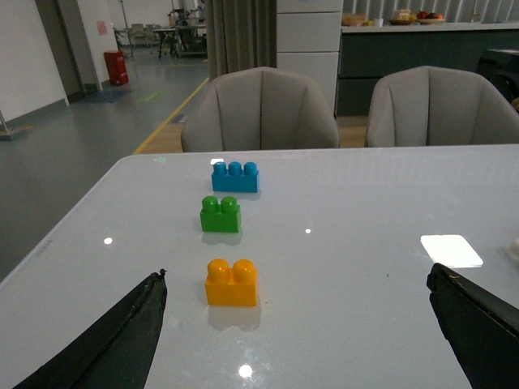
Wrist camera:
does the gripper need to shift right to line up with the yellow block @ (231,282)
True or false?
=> false
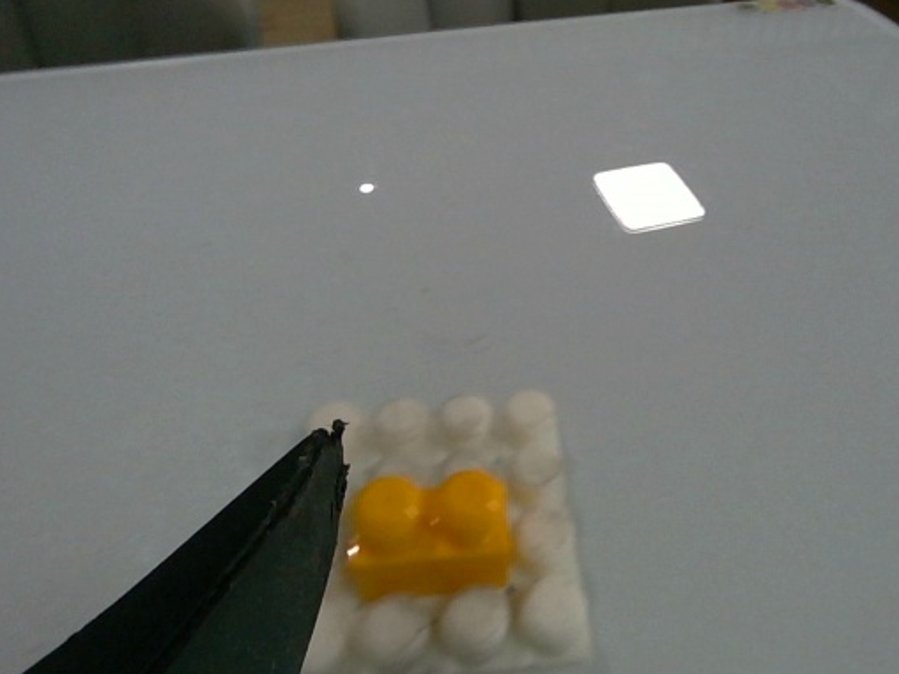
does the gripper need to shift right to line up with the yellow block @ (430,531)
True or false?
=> false
